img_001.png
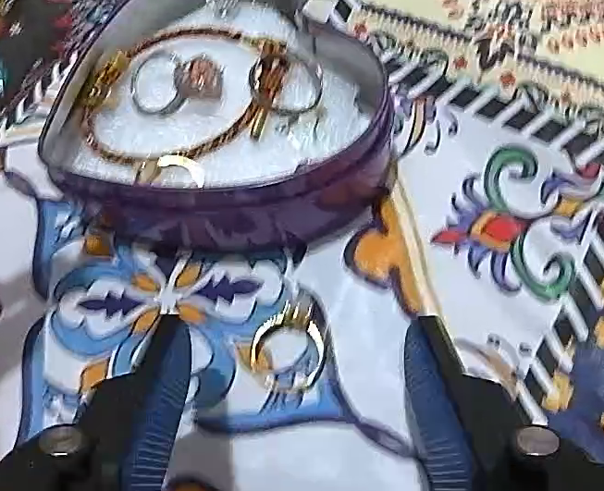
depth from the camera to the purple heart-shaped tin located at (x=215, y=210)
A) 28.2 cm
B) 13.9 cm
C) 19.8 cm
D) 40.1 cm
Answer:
B
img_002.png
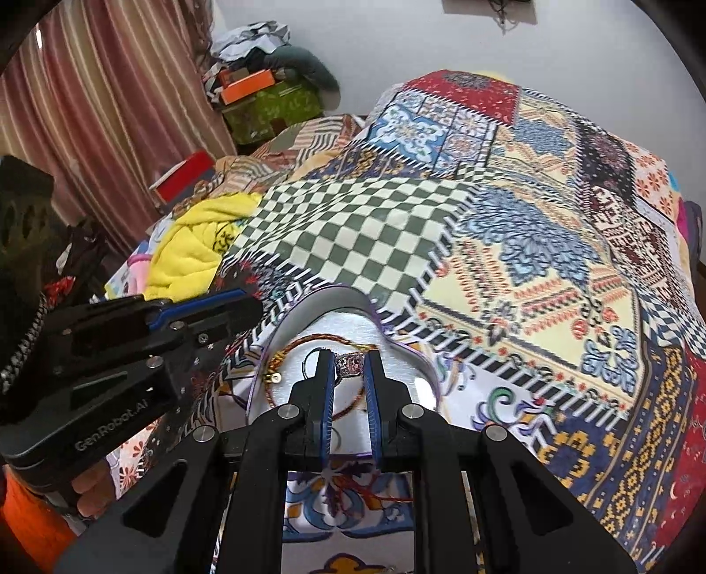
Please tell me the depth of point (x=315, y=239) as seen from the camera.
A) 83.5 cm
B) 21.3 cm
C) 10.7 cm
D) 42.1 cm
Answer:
B
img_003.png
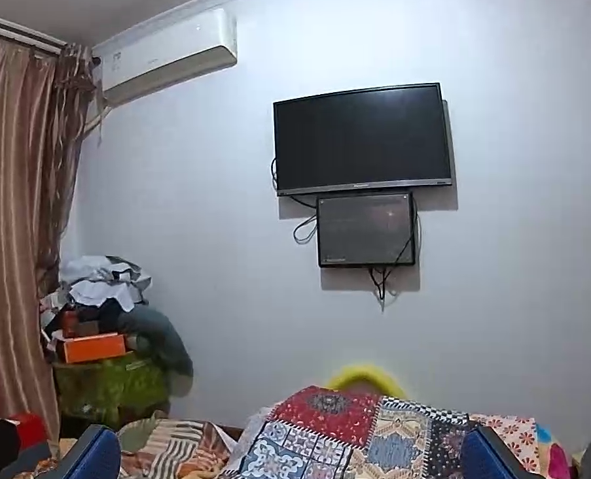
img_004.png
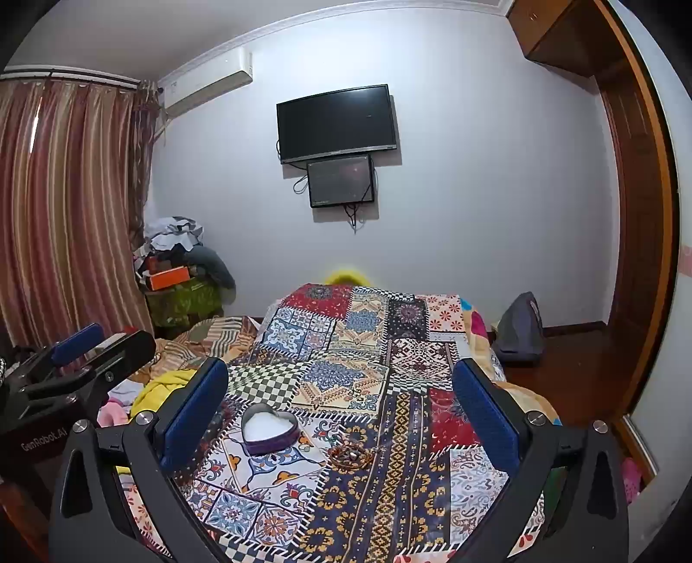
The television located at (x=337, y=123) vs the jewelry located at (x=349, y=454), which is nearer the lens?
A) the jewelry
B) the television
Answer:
A
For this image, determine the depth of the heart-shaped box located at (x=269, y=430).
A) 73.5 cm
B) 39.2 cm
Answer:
B
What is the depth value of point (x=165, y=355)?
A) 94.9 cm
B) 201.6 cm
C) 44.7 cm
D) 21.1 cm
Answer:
A
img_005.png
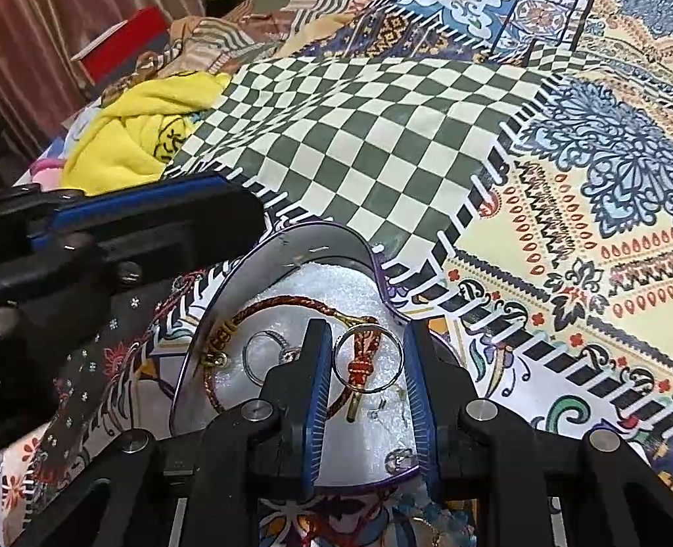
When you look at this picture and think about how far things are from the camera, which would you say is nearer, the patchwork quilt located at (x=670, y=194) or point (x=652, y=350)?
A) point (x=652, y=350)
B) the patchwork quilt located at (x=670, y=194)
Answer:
A
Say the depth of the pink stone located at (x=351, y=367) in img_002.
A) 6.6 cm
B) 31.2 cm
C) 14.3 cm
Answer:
C
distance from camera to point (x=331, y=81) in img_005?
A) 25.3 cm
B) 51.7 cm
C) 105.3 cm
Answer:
A
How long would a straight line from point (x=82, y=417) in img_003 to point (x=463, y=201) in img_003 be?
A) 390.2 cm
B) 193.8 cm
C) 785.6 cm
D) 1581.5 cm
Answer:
B
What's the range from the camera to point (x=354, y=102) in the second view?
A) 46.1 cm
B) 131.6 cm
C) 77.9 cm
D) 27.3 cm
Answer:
B
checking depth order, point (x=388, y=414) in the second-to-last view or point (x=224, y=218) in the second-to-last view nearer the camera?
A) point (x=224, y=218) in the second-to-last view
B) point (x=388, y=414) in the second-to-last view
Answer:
B
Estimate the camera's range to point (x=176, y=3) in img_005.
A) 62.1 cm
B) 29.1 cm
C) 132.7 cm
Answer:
C
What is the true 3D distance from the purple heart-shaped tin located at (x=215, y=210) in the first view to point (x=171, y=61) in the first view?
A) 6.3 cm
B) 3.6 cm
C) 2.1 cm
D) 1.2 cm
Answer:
A
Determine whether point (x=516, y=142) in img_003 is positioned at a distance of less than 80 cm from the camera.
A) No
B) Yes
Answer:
A
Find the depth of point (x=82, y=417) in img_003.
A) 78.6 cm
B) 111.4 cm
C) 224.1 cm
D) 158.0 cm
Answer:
D
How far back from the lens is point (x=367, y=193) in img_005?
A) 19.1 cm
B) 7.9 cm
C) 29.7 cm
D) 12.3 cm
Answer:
A
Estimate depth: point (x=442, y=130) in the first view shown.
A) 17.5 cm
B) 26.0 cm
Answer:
A
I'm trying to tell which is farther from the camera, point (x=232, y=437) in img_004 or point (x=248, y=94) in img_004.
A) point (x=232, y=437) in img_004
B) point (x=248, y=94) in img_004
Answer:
B
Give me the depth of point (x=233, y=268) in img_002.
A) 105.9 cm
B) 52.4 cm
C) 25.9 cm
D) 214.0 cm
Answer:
C
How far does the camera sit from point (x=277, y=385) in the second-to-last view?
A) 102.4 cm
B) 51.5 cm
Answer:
B
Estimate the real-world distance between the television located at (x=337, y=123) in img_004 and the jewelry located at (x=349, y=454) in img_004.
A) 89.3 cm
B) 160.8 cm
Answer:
B
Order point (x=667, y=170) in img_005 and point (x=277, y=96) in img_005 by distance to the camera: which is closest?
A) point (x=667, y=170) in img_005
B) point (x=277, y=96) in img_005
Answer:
A
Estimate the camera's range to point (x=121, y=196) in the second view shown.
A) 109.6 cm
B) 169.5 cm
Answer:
A
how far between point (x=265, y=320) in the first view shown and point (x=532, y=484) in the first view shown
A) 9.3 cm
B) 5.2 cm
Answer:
A
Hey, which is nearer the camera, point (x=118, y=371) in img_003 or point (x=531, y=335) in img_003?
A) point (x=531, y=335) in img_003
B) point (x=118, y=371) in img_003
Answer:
A
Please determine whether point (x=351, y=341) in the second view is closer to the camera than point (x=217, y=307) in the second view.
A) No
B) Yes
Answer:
A
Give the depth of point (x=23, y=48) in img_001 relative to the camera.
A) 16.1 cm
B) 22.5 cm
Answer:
B
